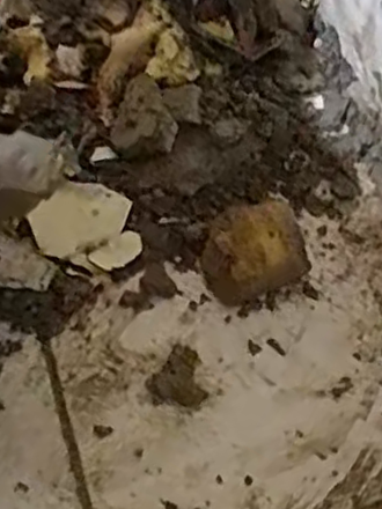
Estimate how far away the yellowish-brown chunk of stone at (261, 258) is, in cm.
60.6
